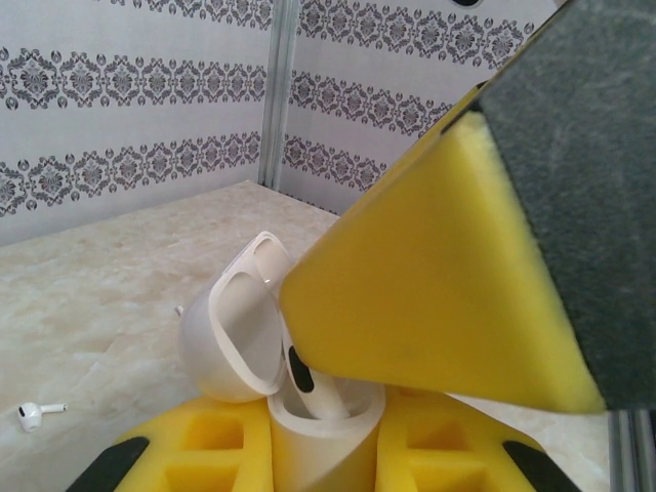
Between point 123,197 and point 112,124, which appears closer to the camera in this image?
point 112,124

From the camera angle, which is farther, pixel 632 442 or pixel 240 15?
pixel 240 15

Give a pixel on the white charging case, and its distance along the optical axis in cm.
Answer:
[319,443], 6.4 cm

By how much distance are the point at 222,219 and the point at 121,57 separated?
28.3cm

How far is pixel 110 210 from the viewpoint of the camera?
648 millimetres

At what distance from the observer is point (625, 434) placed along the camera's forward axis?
405mm

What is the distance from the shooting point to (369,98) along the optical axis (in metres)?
0.767

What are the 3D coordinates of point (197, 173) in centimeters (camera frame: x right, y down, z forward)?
(-23.9, -14.6, 77.7)

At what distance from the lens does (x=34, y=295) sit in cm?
44.7

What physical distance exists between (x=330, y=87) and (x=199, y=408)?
81.5cm

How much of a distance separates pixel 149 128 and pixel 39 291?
32.1 centimetres

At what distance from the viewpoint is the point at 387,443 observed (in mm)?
61

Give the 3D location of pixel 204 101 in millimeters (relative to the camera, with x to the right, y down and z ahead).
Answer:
(-213, -269, 733)

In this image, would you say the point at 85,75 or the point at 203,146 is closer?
the point at 85,75

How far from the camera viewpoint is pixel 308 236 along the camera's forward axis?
0.692m

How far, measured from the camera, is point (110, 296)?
18.35 inches

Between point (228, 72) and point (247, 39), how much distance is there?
0.076 m

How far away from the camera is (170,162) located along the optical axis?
717 mm
